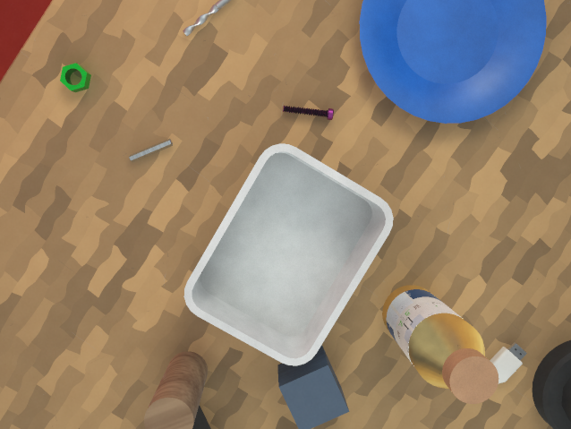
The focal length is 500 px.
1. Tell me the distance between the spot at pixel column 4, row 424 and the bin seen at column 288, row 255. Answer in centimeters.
28.6 cm
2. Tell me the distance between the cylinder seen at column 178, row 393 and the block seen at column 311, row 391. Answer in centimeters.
10.5 cm
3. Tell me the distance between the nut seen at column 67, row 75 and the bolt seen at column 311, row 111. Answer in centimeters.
19.6 cm
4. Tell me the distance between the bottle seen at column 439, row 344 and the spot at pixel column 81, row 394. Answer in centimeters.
30.5 cm
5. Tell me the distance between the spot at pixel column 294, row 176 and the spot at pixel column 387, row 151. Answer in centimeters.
8.1 cm
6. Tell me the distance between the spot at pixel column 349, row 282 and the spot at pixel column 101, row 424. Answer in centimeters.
25.3 cm
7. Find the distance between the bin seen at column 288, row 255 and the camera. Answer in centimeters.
42.1 cm
